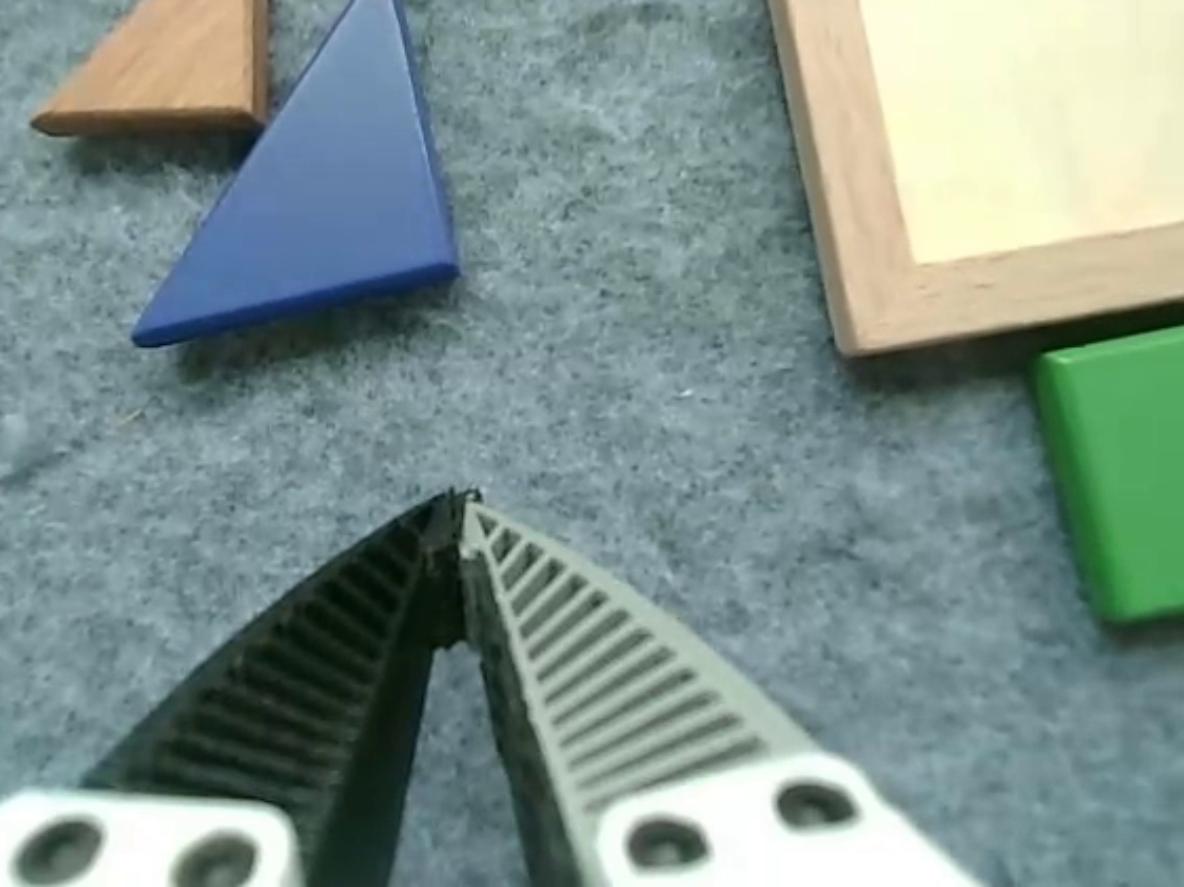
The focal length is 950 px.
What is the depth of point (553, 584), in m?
0.108
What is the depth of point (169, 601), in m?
0.141
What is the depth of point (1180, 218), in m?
0.126
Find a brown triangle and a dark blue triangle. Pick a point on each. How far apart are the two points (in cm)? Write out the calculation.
Brown triangle: pixel (173, 36), depth ≈ 13.8 cm
Dark blue triangle: pixel (323, 194), depth ≈ 13.3 cm
Gap in the image plane ≈ 3.2 cm
Depth gap = 13.8 - 13.3 = 0.5 cm
Total distance = √(gap in the image plane² + depth gap²) = √(3.2² + 0.5²) = 3.2 cm
